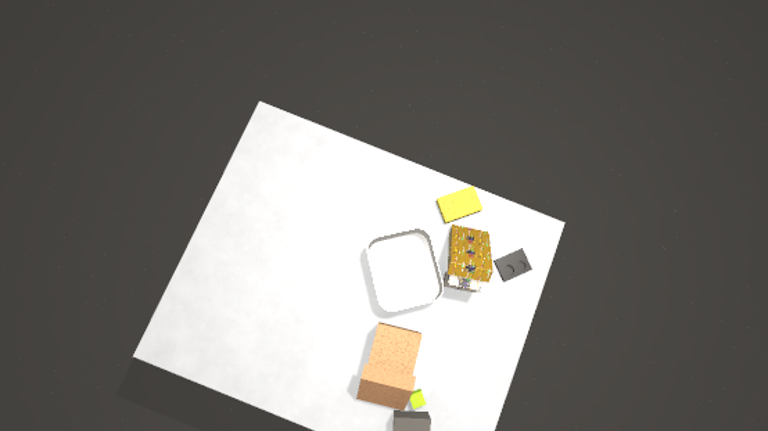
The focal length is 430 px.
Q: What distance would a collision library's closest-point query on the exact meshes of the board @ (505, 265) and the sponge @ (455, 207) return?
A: 13 centimetres
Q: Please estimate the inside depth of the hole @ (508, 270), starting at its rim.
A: 1 centimetre
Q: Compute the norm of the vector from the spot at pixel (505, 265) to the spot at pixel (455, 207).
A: 20 centimetres
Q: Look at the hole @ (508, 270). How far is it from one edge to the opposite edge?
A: 3 centimetres
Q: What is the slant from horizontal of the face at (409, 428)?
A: 0 deg
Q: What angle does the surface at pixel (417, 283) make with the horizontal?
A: 0 deg
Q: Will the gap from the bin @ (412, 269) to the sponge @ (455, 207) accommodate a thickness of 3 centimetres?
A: Yes
